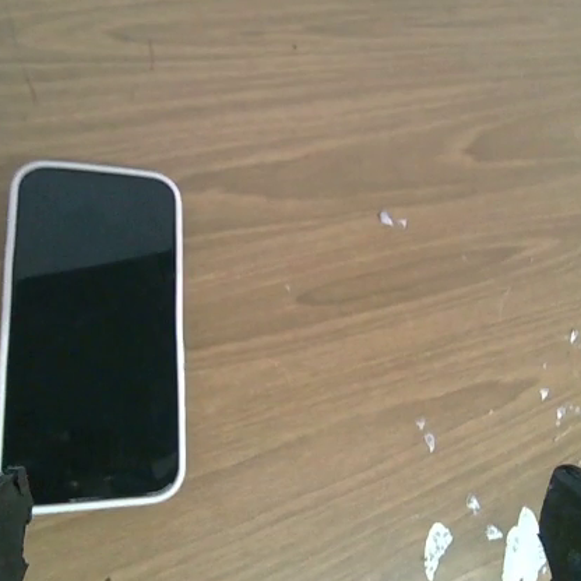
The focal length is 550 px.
Measured only along the gripper's pointing direction, how far away from the fingertips is the phone at (90, 416)? -> 4.5 inches
Could you tell me how far to the left or right the phone at (90, 416) is from the fingers? -> left by 3.1 inches
